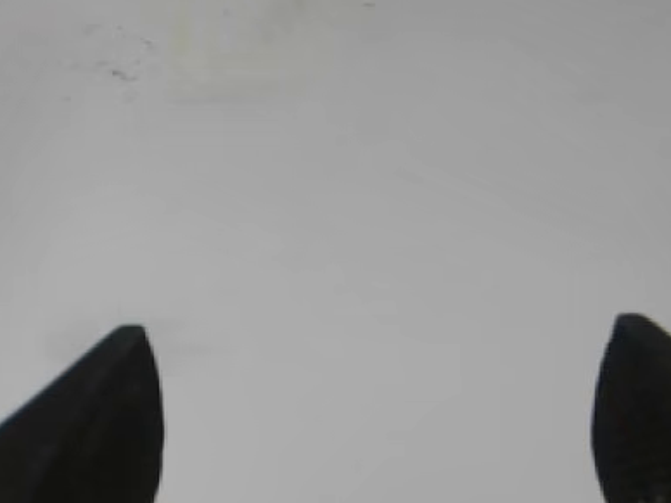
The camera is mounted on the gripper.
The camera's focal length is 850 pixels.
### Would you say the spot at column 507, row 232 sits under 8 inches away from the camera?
nope

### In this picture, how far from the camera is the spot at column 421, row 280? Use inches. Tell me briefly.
Roughly 14.7 inches from the viewpoint.

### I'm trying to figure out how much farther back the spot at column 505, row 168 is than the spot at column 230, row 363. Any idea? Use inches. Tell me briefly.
Approximately 2.6 inches.

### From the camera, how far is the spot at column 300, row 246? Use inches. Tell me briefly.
Around 15.0 inches.

